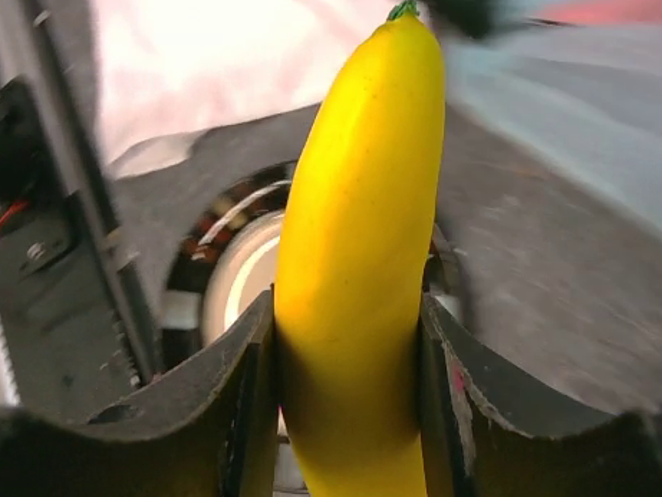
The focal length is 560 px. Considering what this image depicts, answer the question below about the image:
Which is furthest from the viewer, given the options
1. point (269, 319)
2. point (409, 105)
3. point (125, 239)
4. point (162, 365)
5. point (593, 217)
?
point (125, 239)

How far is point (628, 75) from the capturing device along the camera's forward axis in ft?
1.15

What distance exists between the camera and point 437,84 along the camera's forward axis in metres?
0.11

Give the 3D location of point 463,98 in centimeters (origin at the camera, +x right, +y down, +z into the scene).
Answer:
(9.4, -10.6, 39.0)

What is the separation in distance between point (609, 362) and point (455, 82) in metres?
0.21

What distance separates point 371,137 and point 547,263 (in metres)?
0.28

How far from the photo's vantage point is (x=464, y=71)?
1.289 ft

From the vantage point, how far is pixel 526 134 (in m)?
0.37

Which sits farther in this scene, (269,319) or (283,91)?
(283,91)

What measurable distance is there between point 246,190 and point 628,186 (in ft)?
0.85

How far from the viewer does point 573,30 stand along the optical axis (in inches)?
14.50

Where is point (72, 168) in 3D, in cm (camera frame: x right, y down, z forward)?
(-23.4, -7.3, 51.6)

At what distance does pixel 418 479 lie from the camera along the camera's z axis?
0.13 meters

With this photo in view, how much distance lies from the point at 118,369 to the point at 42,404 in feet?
0.26

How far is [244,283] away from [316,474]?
0.958ft

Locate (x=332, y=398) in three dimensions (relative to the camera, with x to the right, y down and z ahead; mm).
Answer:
(0, 32, 121)

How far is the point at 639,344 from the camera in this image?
32.5cm

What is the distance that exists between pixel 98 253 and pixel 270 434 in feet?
1.37

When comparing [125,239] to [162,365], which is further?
[125,239]

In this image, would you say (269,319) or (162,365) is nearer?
(269,319)

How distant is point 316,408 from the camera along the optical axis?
0.403 feet

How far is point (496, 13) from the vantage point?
0.552 feet

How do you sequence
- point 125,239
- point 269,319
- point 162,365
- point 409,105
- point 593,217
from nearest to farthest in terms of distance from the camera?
point 409,105
point 269,319
point 593,217
point 162,365
point 125,239
